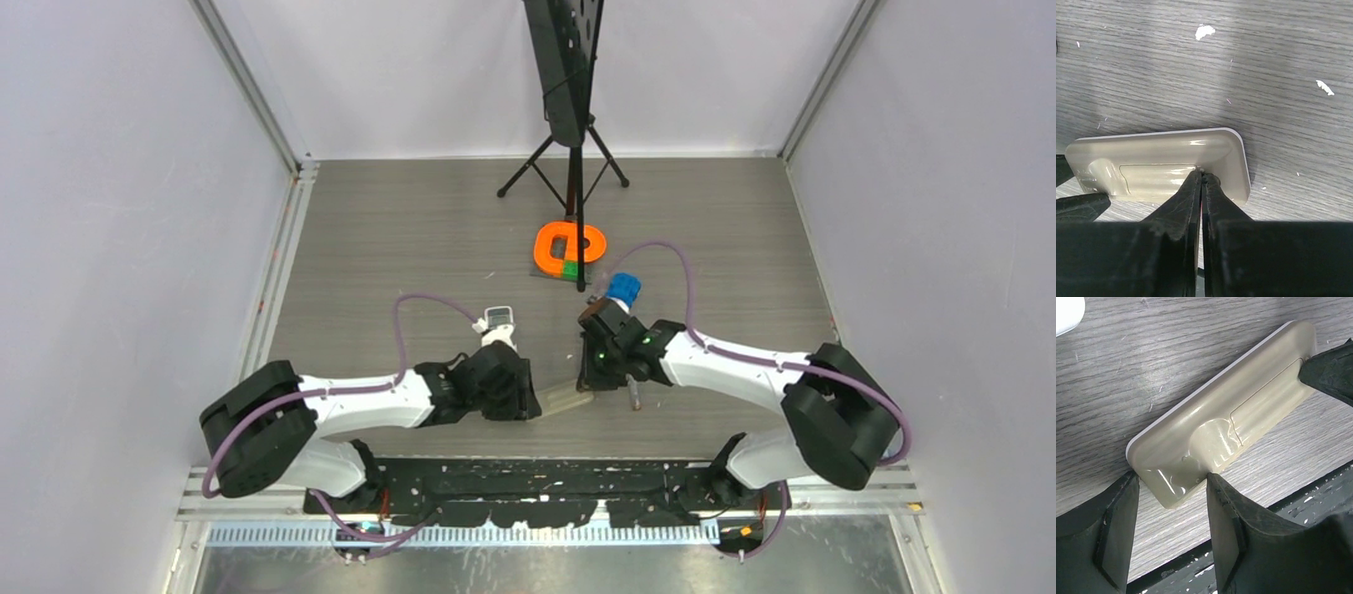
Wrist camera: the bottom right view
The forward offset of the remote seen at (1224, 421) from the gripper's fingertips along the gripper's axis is 2 centimeters.
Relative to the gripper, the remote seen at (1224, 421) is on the right.
